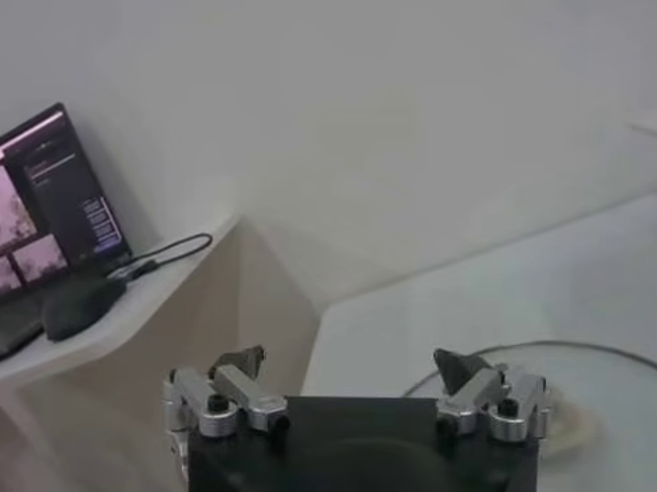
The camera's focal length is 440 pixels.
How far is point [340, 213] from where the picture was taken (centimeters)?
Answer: 68.8
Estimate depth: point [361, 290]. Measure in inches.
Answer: 28.6
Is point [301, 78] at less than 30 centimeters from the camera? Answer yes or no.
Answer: no
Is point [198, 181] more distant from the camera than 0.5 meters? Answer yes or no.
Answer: yes
